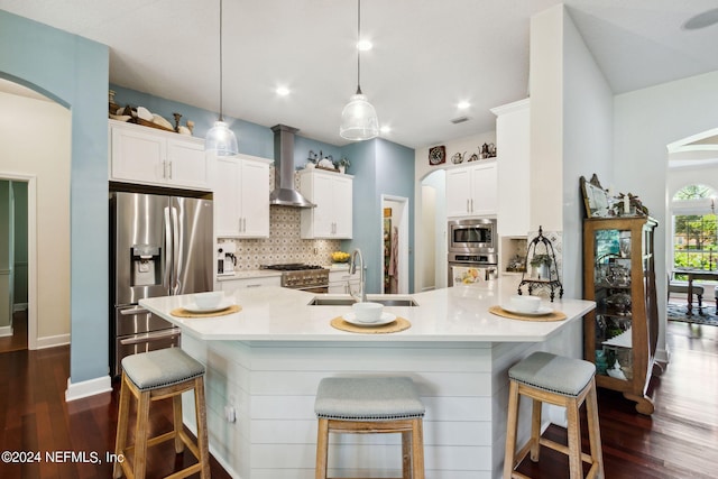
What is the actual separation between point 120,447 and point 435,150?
5.51 m

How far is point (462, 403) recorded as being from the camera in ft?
5.55

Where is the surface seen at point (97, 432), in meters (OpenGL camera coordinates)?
(-1.75, -1.29, -2.29)

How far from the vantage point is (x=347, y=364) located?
169cm

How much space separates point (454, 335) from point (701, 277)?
6.79 metres

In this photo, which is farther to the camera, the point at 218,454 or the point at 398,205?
the point at 398,205

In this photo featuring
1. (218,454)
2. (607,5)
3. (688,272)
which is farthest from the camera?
(688,272)

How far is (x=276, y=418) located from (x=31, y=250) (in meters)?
4.19

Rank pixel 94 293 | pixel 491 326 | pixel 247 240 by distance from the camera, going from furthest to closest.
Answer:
pixel 247 240
pixel 94 293
pixel 491 326

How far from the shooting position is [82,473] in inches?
74.5

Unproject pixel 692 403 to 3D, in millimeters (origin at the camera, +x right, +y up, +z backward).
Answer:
(2637, -1294, -2703)

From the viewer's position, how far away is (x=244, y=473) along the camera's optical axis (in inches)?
70.1

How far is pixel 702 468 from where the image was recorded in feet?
6.36

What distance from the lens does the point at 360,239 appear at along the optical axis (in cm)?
570

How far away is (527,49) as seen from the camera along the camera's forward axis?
9.68 feet

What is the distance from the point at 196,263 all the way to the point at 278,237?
1.64 meters

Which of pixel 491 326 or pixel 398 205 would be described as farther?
pixel 398 205

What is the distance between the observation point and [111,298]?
319 cm

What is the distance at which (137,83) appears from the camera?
3633 mm

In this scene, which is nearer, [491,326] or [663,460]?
[491,326]

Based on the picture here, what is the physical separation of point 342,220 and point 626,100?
392 cm

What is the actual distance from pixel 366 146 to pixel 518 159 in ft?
9.31

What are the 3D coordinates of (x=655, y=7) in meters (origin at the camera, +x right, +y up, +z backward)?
(2.07, 1.62, -2.38)
